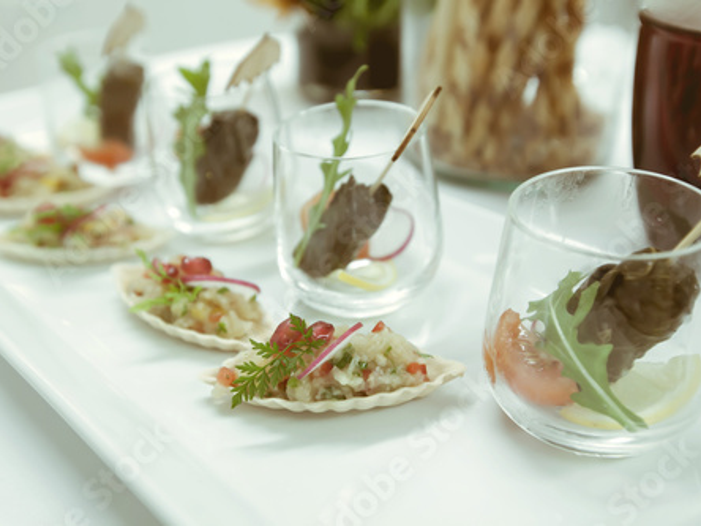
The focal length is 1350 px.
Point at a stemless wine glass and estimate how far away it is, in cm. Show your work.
Pixel: (603, 310)
Edge pixels: (594, 452), (616, 171)
Span in pixels = sqrt((616 - 594)^2 + (452 - 171)^2) = 282 px
Real span ≈ 8.1 cm
Distance = focal length * real span / span in pixels = 1350 * 8.1 / 282 = 38.8 cm
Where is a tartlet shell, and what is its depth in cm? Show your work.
Pixel: (356, 403)
Edge pixels: (213, 394), (463, 375)
Span in pixels = sqrt((463 - 213)^2 + (394 - 375)^2) = 251 px
Real span ≈ 7.9 cm
Distance = focal length * real span / span in pixels = 1350 * 7.9 / 251 = 42.5 cm
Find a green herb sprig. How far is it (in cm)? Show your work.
Pixel: (333, 163)
Edge pixels: (297, 266), (363, 65)
Span in pixels = sqrt((363 - 297)^2 + (266 - 65)^2) = 212 px
Real span ≈ 7.3 cm
Distance = focal length * real span / span in pixels = 1350 * 7.3 / 212 = 46.5 cm
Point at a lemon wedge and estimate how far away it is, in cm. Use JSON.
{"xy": [648, 392], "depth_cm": 38.9}
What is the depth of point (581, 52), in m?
0.52
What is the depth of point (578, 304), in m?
0.38
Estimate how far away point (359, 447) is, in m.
0.41
